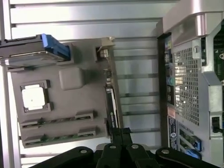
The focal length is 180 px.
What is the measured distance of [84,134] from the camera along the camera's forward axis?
0.357m

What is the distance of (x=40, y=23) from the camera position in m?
0.371

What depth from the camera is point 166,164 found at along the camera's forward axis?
0.319 feet

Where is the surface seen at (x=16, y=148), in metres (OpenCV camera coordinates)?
(-0.206, 0.138, 0.380)

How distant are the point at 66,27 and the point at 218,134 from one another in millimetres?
331

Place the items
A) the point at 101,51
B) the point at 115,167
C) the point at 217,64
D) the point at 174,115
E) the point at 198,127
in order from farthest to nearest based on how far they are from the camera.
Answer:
1. the point at 217,64
2. the point at 174,115
3. the point at 101,51
4. the point at 198,127
5. the point at 115,167

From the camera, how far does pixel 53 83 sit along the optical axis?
36.5cm

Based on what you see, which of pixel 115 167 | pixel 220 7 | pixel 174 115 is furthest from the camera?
pixel 174 115

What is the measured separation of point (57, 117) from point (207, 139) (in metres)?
0.278

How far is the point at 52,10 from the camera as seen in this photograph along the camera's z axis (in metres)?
0.369

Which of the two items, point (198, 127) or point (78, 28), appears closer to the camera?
point (198, 127)

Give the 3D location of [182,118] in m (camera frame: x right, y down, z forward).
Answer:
(0.120, 0.058, 0.299)

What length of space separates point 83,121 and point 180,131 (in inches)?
7.87

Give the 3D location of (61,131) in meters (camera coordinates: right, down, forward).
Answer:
(-0.105, 0.100, 0.369)

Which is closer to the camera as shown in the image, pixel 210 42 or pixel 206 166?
pixel 206 166

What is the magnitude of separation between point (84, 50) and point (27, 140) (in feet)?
0.698

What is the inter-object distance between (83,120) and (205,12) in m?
0.283

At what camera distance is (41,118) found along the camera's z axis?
1.204 feet

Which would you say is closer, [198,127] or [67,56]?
[198,127]

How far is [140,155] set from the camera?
0.100 m

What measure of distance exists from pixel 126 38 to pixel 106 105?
0.155m

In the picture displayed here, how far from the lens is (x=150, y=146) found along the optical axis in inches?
15.34

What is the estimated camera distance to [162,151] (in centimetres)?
10.4
